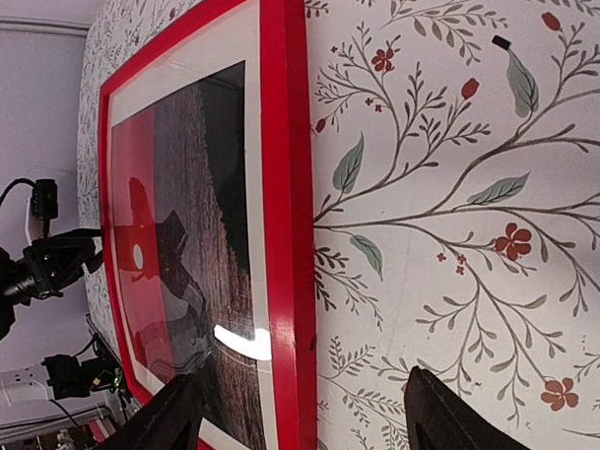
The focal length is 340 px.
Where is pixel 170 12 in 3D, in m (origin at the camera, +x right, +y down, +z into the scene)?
(-0.139, -0.230, 0.295)

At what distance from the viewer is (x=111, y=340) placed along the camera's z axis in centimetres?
57.2

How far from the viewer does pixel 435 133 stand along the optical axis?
140 millimetres

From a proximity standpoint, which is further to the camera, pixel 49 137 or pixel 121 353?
pixel 49 137

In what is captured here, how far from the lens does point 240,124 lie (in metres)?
0.22

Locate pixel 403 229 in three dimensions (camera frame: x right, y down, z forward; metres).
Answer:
(0.050, 0.002, 0.156)

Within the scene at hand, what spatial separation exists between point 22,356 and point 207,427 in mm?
681

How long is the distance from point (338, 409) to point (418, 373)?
5.20 inches

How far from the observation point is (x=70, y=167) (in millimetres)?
676

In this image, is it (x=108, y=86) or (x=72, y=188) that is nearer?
(x=108, y=86)

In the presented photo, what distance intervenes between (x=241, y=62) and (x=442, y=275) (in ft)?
0.61

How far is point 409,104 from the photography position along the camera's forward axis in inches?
5.76

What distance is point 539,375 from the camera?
113 millimetres

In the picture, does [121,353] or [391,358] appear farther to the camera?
[121,353]

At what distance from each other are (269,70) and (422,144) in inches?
3.93

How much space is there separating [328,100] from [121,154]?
319mm

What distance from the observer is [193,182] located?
266 millimetres

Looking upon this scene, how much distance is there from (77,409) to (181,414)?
940 millimetres

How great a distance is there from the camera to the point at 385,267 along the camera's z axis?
0.540ft

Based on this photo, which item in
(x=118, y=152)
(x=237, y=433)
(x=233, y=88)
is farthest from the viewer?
(x=118, y=152)

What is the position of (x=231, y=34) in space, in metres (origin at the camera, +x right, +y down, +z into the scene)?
(-0.052, -0.142, 0.221)

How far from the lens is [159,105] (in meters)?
0.30

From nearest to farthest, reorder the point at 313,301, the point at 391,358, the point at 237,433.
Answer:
1. the point at 391,358
2. the point at 313,301
3. the point at 237,433
